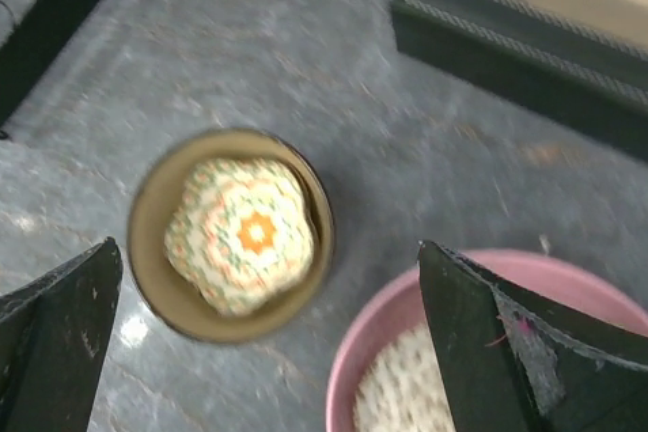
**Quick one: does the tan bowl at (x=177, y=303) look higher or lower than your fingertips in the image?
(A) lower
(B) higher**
A

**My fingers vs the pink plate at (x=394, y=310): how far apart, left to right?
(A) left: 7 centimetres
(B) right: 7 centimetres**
B

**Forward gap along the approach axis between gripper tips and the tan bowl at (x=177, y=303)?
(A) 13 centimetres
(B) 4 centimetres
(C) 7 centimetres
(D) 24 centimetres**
C

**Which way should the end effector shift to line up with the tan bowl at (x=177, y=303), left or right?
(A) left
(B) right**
A

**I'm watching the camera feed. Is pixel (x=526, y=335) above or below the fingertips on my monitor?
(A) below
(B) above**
A

